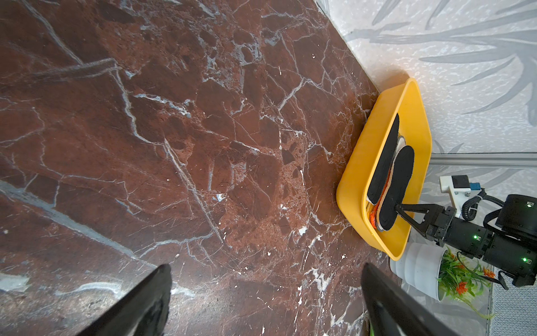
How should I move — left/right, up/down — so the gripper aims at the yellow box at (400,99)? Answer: I'd say 27.6cm right and 2.8cm up.
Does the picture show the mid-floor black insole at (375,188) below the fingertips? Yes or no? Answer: No.
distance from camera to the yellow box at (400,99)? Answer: It's roughly 39.2cm from the lens.
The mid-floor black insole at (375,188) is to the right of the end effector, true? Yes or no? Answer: Yes
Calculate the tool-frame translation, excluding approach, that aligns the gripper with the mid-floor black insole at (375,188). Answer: It's 23.8cm right and 13.8cm down in the gripper's frame.
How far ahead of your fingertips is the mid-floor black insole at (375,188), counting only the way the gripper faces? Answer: The mid-floor black insole at (375,188) is 28.7cm ahead.
